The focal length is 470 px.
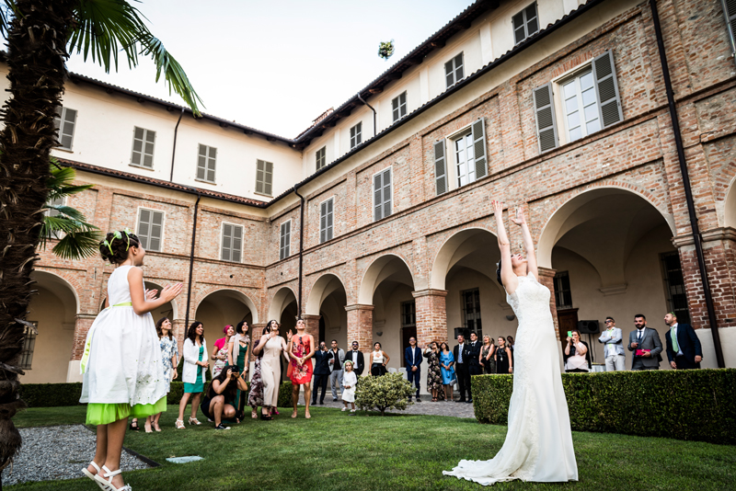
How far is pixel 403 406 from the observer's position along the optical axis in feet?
31.2

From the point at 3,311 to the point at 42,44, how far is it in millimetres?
1990

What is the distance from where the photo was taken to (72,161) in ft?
65.6

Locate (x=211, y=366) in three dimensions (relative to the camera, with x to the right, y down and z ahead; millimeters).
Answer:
(-6384, 4924, 19312)

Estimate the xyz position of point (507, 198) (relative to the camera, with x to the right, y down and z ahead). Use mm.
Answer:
(3671, -1248, 12500)

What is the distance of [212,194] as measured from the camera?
73.3 ft

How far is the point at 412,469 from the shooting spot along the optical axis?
4.10 m

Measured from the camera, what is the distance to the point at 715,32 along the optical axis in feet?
29.7

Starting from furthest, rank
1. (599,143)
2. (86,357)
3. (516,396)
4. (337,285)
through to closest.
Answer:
(337,285), (599,143), (516,396), (86,357)

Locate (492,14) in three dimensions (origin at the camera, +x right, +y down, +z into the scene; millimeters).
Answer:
(3945, -7321, 15016)

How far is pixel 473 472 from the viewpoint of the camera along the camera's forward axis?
12.5ft

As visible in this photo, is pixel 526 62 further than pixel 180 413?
Yes

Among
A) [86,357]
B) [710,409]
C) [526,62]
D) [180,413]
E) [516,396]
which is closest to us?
[86,357]

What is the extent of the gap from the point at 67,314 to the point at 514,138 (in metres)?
20.1

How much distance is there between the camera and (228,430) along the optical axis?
7289 millimetres

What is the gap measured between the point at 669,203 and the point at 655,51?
10.7 ft

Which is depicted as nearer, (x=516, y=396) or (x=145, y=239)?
(x=516, y=396)

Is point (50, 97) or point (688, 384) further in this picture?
point (688, 384)

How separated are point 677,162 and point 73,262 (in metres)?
20.4

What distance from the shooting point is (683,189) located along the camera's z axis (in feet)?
29.7

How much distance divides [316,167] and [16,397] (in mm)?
21852

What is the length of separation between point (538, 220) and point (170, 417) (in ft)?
30.8

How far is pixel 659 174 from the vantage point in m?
9.55
